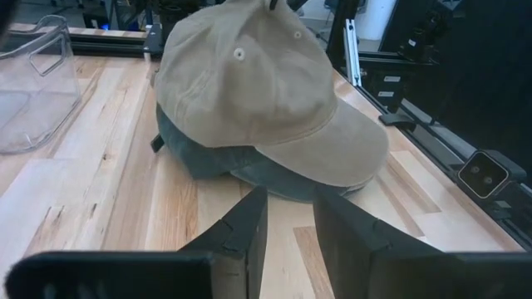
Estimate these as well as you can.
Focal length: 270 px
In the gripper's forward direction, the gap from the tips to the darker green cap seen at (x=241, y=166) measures 15.3 centimetres.
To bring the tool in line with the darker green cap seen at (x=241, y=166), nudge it left.
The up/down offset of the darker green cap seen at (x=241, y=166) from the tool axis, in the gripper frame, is 5.1 centimetres down.
